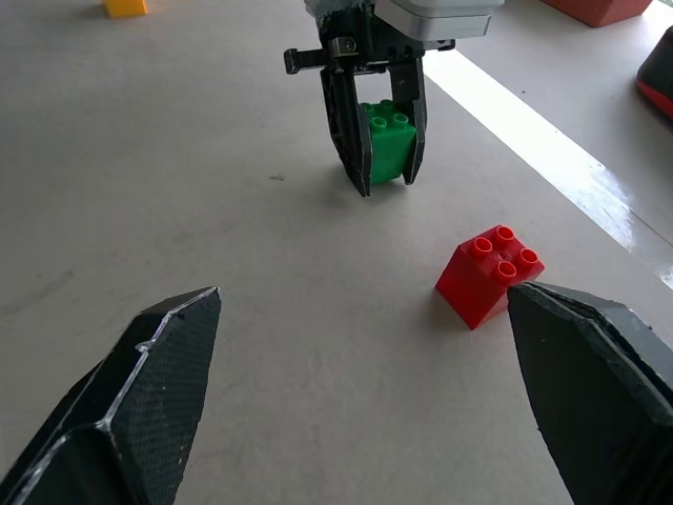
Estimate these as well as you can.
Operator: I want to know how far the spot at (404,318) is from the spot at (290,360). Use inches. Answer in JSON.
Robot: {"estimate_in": 2.3}
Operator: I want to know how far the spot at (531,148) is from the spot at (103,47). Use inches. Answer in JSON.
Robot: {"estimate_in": 13.3}
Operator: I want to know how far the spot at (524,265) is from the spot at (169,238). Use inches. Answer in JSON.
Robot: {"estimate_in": 6.9}
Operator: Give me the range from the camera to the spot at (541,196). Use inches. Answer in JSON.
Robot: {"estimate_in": 10.7}
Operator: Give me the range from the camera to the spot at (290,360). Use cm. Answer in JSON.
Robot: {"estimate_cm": 18.3}
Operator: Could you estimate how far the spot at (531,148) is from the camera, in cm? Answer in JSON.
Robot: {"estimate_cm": 30.2}
